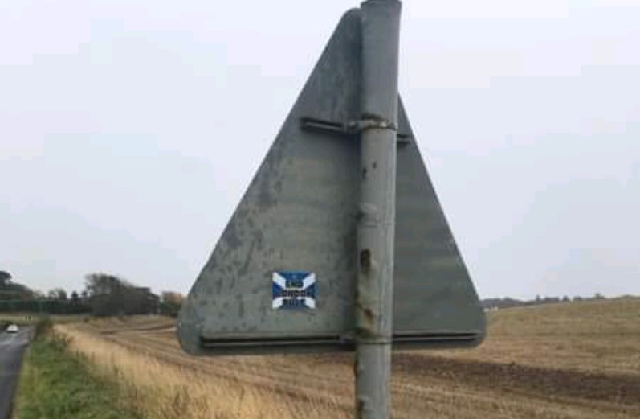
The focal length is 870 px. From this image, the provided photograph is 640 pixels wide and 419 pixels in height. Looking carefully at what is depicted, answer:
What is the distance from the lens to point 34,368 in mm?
28344

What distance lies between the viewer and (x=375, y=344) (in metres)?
2.46

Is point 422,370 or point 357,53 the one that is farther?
point 422,370

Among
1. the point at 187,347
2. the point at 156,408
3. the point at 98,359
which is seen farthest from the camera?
the point at 98,359

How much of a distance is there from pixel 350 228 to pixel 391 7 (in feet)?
2.21

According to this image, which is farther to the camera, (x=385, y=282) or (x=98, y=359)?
(x=98, y=359)

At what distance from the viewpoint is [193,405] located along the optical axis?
964cm

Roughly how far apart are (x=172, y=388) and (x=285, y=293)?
10.7 m

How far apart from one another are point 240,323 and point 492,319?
5336cm

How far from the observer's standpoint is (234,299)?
96.9 inches

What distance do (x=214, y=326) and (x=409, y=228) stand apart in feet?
2.37

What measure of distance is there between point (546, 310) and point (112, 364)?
3837 cm

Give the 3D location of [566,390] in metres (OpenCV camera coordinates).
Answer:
(6.21, 4.55, 21.80)

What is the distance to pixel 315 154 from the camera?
2641mm

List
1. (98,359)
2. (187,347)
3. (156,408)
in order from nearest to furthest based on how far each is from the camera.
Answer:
(187,347) → (156,408) → (98,359)

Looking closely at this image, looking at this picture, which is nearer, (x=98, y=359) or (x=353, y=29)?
(x=353, y=29)

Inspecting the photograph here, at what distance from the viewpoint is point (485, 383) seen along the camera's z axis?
24.2 m

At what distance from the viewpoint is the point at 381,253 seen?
8.11 feet

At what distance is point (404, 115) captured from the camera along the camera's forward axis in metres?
2.78

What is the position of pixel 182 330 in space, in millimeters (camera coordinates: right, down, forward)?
(-382, 337, 2408)

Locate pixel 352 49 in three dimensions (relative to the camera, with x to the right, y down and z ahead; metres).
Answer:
(0.10, -0.49, 2.68)

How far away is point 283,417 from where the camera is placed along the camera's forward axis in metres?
8.50

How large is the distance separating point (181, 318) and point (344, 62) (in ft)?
3.03
